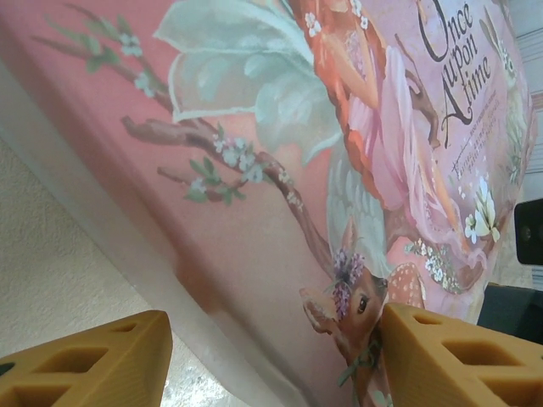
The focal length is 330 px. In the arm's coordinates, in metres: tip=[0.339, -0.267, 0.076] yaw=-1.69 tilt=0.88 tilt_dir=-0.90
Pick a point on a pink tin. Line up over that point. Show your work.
Pink tin: at (280, 170)
Where the gripper would land: (270, 321)
Gap right in the image ≈ -0.018 m (as if seen from straight overhead; perspective puts the point's pixel right of the landing spot)
Gap up in the image ≈ 0.038 m
Image right, in the arm's axes = (cos(yaw), sin(yaw)) = (cos(-1.69), sin(-1.69)) = (-0.119, -0.993)
Image up, in the arm's axes = (-sin(yaw), cos(yaw)) = (0.993, -0.119)
Move = gap right × image right + gap up × image up = -0.018 × (-0.119, -0.993) + 0.038 × (0.993, -0.119) = (0.040, 0.013) m
Target = tip + move = (0.339, -0.267) + (0.040, 0.013) = (0.379, -0.254) m
Length of the move = √(0.040² + 0.013²) = 0.042 m
Lined up before moving (within 0.02 m)? 0.042 ≥ 0.02, so no
